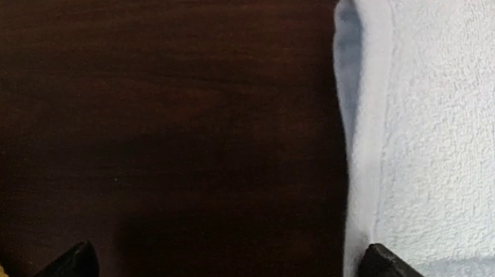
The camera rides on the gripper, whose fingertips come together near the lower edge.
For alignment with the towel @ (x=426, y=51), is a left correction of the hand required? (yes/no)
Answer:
no
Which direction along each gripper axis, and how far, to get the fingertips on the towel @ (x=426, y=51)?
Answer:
right by 78 mm, up by 61 mm, forward by 44 mm
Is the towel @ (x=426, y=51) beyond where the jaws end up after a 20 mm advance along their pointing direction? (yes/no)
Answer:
yes
